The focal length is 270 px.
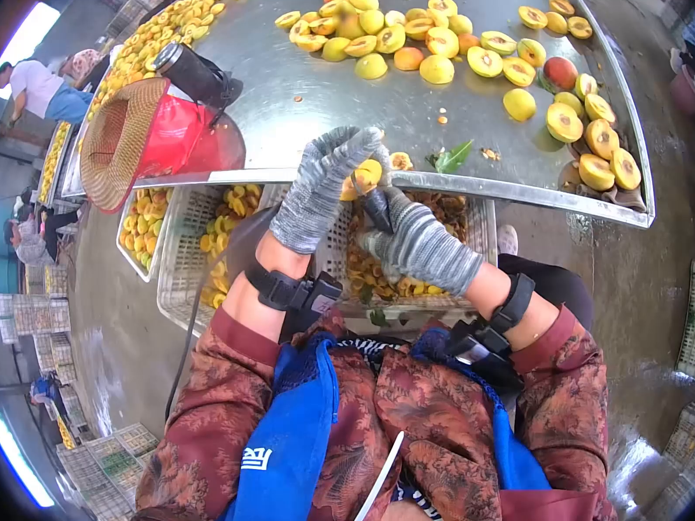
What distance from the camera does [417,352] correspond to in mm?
345

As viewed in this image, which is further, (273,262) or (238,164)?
(238,164)

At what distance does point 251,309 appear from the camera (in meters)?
0.245

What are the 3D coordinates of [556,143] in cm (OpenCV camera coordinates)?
(32.6, -18.3, 29.7)

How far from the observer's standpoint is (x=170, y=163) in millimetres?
478

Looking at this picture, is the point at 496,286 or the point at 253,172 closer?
the point at 496,286

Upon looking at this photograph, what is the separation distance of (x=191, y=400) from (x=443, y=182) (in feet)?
1.168

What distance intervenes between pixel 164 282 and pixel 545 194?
929 millimetres

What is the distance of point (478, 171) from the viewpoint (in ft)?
1.114

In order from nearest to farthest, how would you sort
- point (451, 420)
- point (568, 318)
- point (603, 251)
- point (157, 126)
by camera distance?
point (451, 420)
point (568, 318)
point (157, 126)
point (603, 251)

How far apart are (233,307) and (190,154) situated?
45.0 centimetres

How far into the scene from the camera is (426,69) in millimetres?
338

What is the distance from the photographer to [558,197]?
0.856 ft

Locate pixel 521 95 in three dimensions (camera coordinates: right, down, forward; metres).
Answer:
(0.266, -0.256, 0.293)

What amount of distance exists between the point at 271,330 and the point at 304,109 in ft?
1.225

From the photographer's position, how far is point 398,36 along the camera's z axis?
1.091 ft

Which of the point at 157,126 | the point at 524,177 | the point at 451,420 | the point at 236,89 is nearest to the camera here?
the point at 451,420

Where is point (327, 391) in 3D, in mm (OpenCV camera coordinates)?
(-17, 106, 199)

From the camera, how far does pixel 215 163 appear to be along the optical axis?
18.48 inches

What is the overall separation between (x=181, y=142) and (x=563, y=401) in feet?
2.378

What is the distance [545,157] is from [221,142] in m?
0.593

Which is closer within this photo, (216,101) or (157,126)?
(157,126)

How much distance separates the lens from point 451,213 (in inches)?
26.94
